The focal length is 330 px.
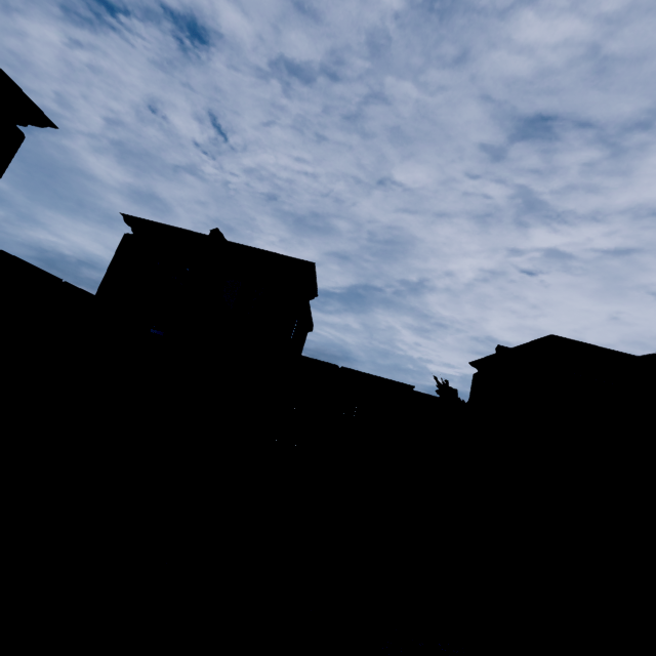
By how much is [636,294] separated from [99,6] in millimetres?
135989

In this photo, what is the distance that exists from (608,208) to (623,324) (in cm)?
2735

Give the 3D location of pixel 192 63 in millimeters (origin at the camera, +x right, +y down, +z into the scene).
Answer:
(-32607, -63615, 78750)

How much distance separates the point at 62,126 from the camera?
248 ft

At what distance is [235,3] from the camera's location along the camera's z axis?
75.8 meters

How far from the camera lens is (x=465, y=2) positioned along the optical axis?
74250 millimetres

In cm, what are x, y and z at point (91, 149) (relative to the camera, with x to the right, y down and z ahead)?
(-5663, -4288, 7862)

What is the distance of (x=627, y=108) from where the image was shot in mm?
72188

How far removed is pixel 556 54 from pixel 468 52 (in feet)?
61.3

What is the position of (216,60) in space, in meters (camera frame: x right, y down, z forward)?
(-26.93, -64.67, 79.44)

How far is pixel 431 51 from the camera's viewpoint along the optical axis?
3108 inches

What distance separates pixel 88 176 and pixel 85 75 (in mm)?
21593

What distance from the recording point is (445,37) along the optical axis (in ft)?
254

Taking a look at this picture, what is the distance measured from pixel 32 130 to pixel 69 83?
13518 mm

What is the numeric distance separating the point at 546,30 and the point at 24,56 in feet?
374

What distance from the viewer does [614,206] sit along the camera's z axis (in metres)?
76.4

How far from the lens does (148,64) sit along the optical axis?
77.3 meters

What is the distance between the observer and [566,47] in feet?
238
